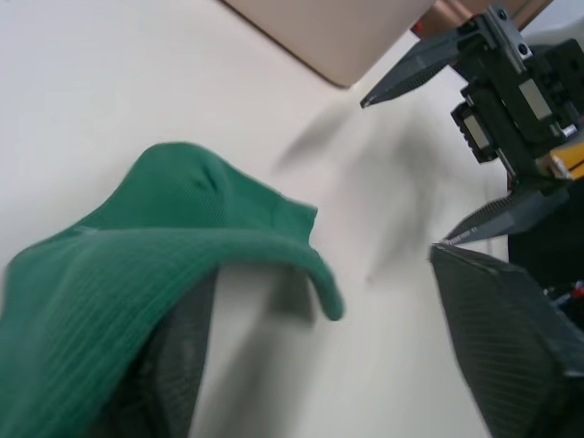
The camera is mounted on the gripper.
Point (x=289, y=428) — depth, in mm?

around 125 mm

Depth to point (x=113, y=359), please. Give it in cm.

around 5.5 cm

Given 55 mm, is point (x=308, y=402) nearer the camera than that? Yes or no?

no

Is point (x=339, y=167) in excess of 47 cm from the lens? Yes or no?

no

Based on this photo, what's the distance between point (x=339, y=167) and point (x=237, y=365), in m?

around 0.152 m

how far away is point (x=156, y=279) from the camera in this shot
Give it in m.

around 0.063 m

